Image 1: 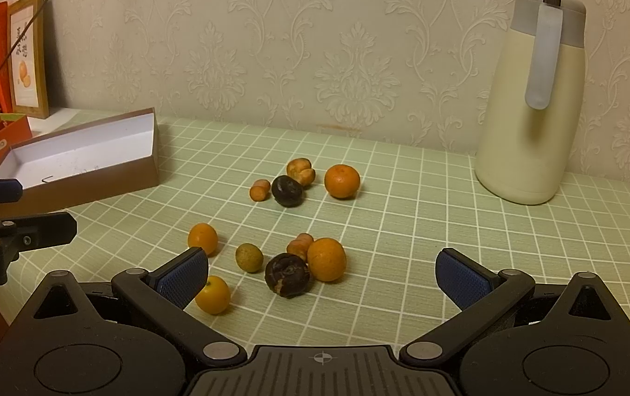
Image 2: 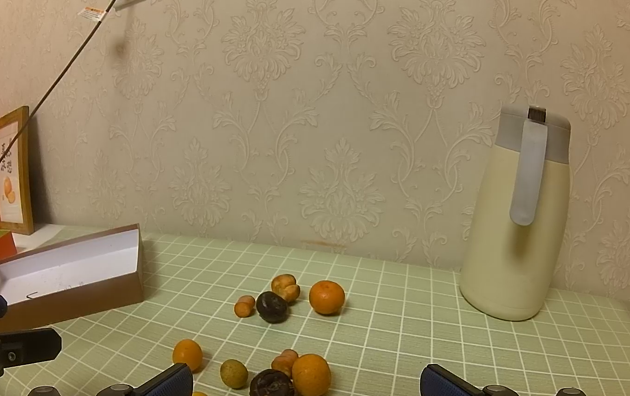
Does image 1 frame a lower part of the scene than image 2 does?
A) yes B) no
A
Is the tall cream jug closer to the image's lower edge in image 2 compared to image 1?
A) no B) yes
B
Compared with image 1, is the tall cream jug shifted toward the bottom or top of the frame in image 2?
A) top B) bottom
B
